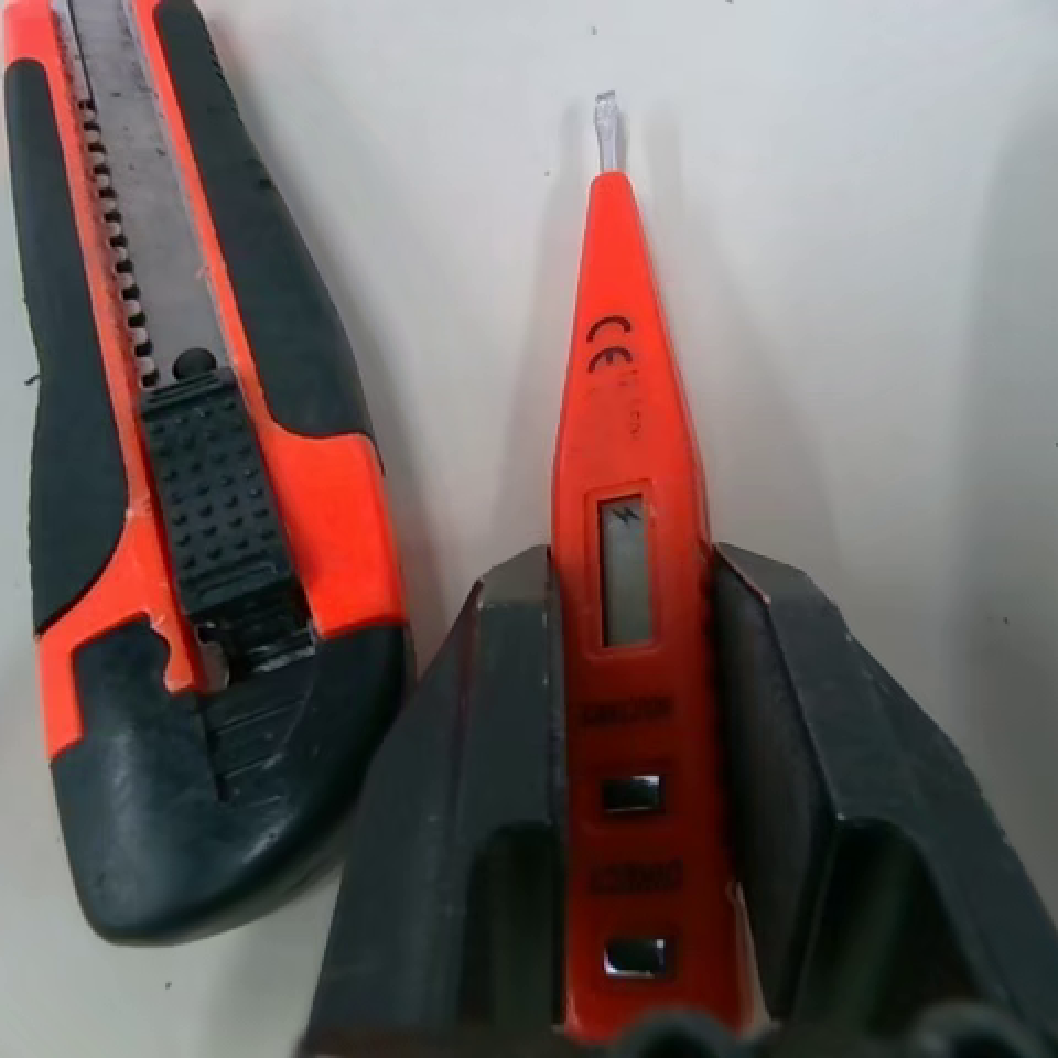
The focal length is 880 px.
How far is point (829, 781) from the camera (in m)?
0.062
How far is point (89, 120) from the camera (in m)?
0.119
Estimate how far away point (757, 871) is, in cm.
7.5
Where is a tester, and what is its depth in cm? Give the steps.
Position in the image: (618, 549)
Edges: (554, 567), (710, 563)
Apparent size = √((710 − 554)² + (567 − 563)²) = 156 px
Real size ≈ 1.6 cm
Distance from the camera = focal length × real size / apparent size = 880 × 1.6 / 156 = 9.0 cm
